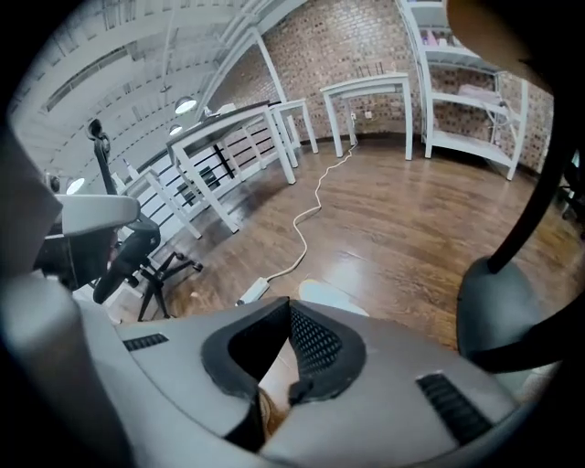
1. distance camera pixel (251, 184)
~70.9 in
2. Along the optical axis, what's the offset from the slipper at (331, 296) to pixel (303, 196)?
~23.6 in
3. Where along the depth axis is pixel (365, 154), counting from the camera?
~51.8 in
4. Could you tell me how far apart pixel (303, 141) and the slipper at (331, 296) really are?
~114.6 in
